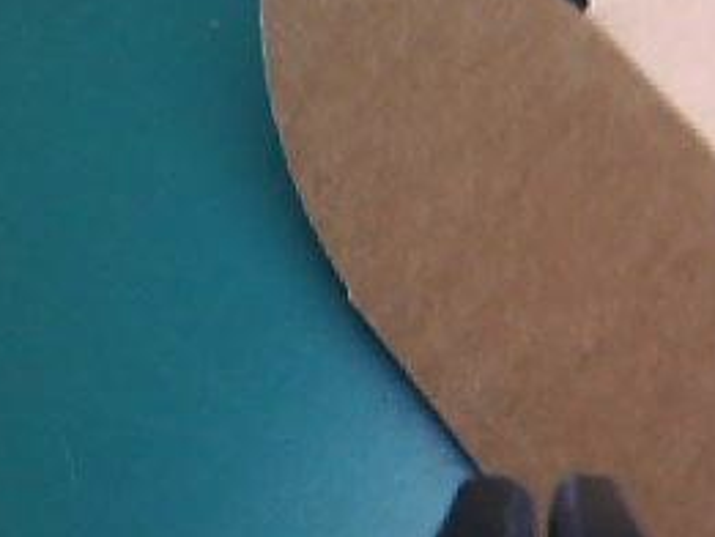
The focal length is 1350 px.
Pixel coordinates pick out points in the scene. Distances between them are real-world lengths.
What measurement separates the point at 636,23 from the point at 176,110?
0.144m

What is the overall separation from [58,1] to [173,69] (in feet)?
0.145

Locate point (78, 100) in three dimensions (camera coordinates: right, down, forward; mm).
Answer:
(-79, -48, 398)

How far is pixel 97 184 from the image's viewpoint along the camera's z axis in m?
0.385

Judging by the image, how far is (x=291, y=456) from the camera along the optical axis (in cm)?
34.5

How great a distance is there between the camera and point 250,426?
13.76 inches

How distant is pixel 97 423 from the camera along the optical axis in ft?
1.171

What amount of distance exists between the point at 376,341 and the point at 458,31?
3.30 inches

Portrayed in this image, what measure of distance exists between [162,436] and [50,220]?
0.072m

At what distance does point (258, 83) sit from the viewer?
0.391m

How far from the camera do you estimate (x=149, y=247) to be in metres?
0.375

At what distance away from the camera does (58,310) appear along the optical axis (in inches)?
14.63

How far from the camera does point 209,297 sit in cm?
36.6

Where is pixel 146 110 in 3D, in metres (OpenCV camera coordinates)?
(-0.059, -0.045, 0.393)

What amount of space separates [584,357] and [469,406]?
37mm

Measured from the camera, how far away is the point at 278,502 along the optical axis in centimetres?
34.0

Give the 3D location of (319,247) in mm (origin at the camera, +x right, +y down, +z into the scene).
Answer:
(-10, -6, 367)

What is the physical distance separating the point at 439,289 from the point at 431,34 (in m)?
0.063
